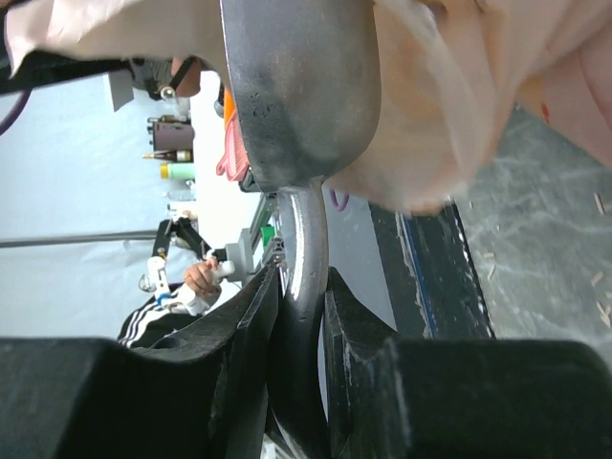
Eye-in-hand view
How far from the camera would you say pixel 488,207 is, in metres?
approx. 0.248 m
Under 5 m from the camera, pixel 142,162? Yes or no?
yes
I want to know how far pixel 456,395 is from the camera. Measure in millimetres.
approx. 31 mm
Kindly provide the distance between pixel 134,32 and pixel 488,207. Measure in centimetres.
approx. 22.1 cm
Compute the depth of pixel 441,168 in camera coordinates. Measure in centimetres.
approx. 12.1 cm
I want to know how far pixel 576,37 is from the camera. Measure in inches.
approx. 5.2 in
